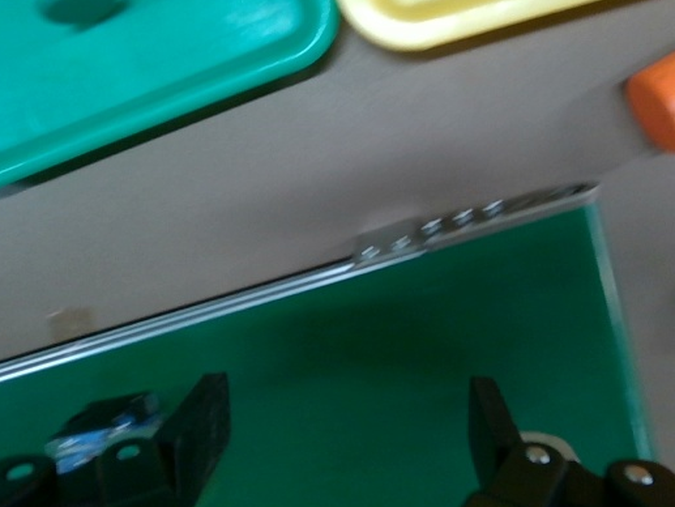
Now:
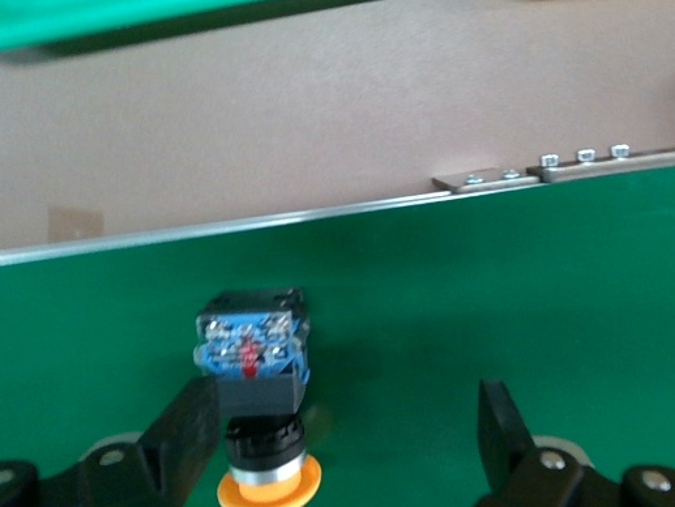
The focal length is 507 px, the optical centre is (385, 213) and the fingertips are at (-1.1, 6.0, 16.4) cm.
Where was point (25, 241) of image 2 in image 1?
[30, 343]
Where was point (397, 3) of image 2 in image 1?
[298, 89]
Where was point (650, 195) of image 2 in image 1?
[523, 247]
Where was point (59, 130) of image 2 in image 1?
[40, 246]
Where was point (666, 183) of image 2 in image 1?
[535, 235]
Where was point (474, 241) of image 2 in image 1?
[377, 308]
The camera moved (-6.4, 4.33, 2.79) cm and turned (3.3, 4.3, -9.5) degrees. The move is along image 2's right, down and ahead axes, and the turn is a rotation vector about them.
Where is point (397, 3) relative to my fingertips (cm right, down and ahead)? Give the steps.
Same point in image 1: (298, 89)
Lens distortion: small
Without the rotation = (298, 89) rotated by (-3.3, -4.3, 9.5) degrees = (279, 102)
Shift in x = 279 − 397 = -118 px
Pixels from centre = 279 − 385 = -106 px
Depth = (focal length × move right − pixels from centre × move ahead) ÷ shift = (507 × (-6.4) − (-106) × 2.79) ÷ (-118) = (-3244.8 − (-295.74)) ÷ (-118) = -2949.06 ÷ (-118) = 25.0 cm
Right of the camera = (x − centre x) × depth ÷ focal length = (397 − 385) × 25.0 ÷ 507 = 0.6 cm
Down from the camera = (y − centre y) × depth ÷ focal length = (3 − 213) × 25.0 ÷ 507 = -10.4 cm
Offset = (right, down, depth) − fingertips = (0.6, -10.4, 25.0) − (-1.1, 6.0, 16.4) = (1.7, -16.4, 8.6) cm
Would closing now pinch that exact spot? no
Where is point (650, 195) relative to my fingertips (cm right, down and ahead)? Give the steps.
Same point in image 1: (523, 247)
Lens distortion: small
Without the rotation = (523, 247) rotated by (-3.3, -4.3, 9.5) degrees = (474, 295)
Shift in x = 474 − 650 = -176 px
Pixels from centre = 474 − 385 = 89 px
Depth = (focal length × move right − pixels from centre × move ahead) ÷ shift = (507 × (-6.4) − 89 × 2.79) ÷ (-176) = (-3244.8 − 248.31) ÷ (-176) = -3493.11 ÷ (-176) = 19.8 cm
Right of the camera = (x − centre x) × depth ÷ focal length = (650 − 385) × 19.8 ÷ 507 = 10.3 cm
Down from the camera = (y − centre y) × depth ÷ focal length = (195 − 213) × 19.8 ÷ 507 = -0.7 cm
Offset = (right, down, depth) − fingertips = (10.3, -0.7, 19.8) − (-1.1, 6.0, 16.4) = (11.4, -6.7, 3.4) cm
Would closing now pinch that exact spot? no
